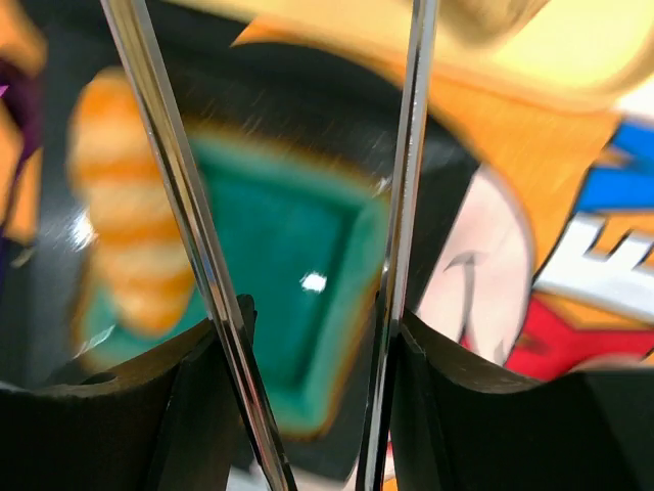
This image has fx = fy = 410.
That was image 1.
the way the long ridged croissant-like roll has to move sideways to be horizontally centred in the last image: right.
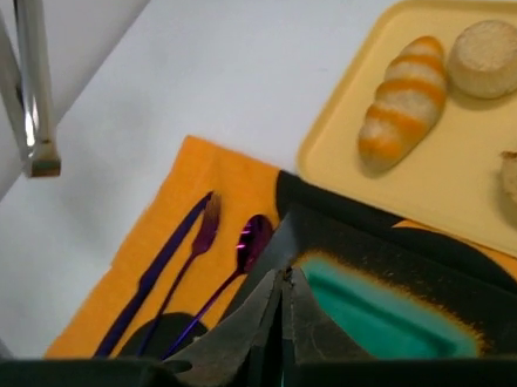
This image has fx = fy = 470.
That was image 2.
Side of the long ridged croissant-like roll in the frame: right.
